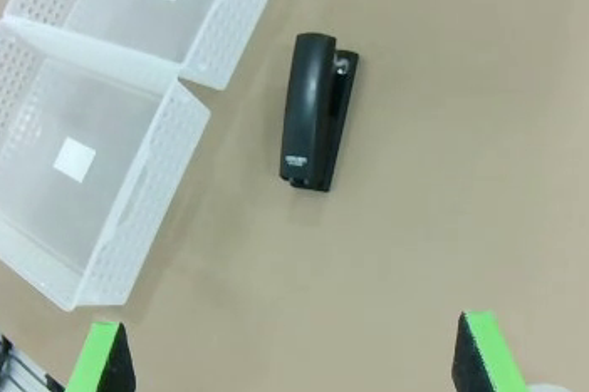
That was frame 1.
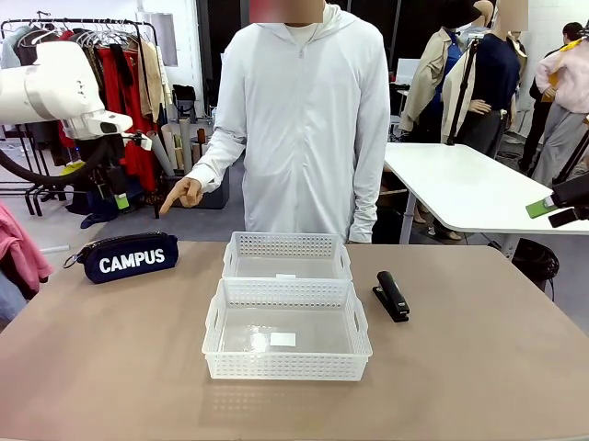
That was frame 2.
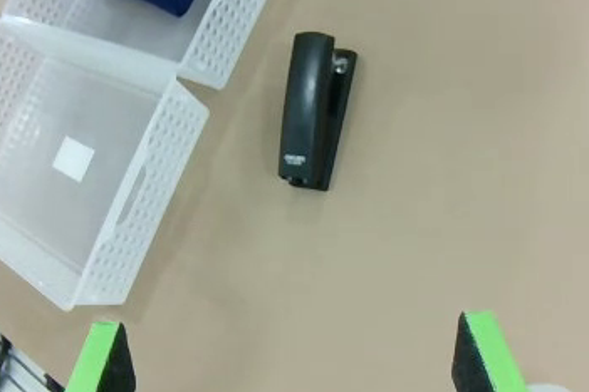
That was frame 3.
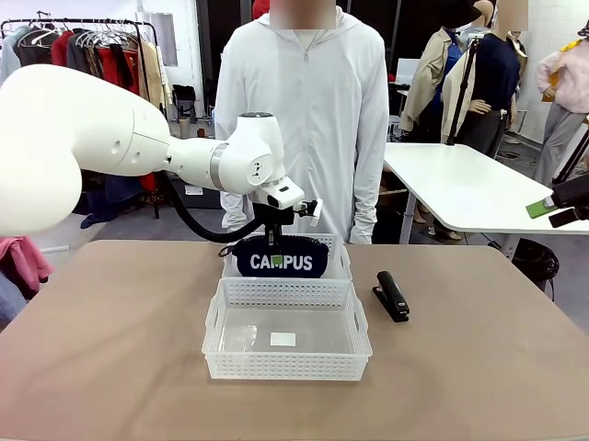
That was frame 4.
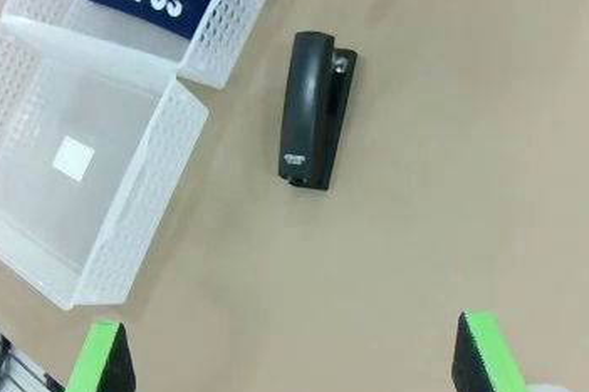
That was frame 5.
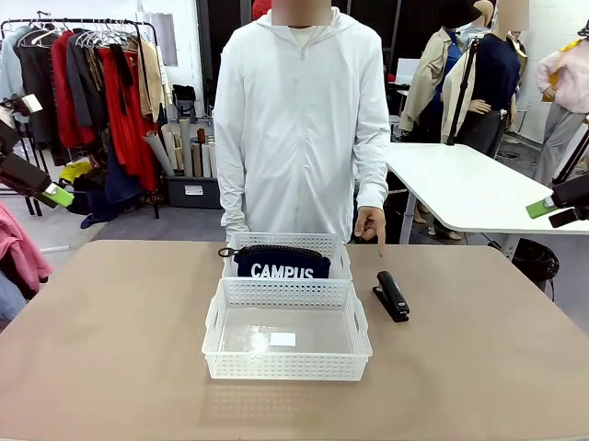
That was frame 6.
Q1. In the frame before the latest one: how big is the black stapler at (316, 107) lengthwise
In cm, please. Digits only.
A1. 11.5

